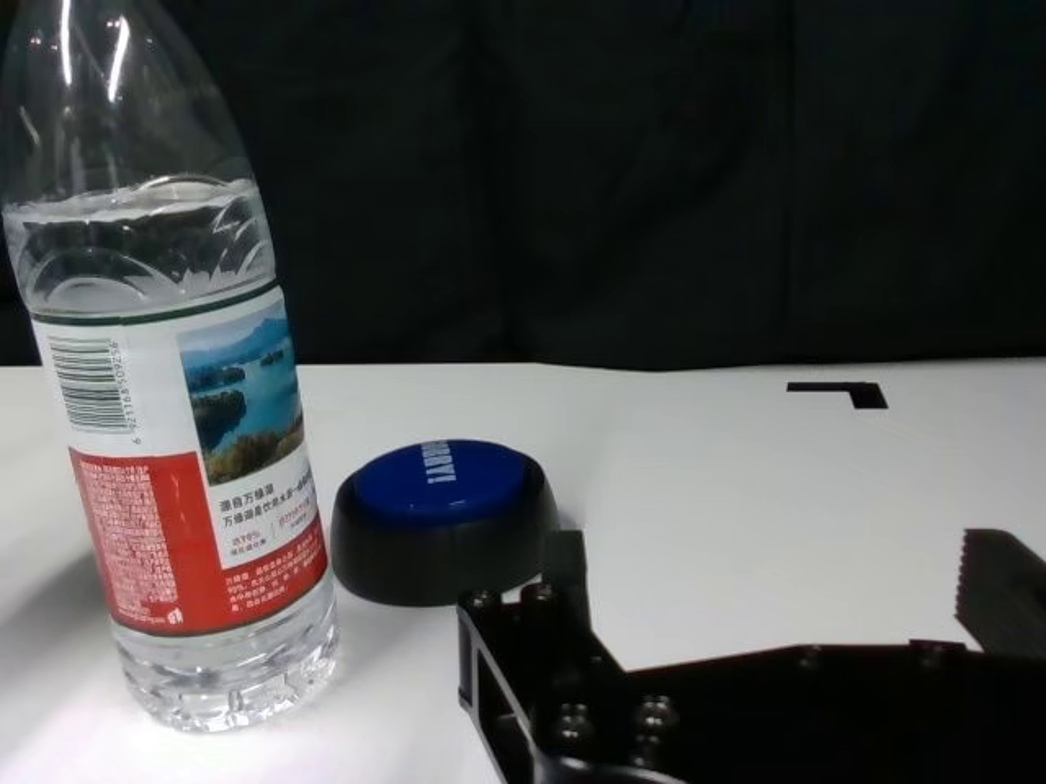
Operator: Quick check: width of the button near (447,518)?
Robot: 8.2 centimeters.
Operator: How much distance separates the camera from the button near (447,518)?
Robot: 34.1 centimeters.
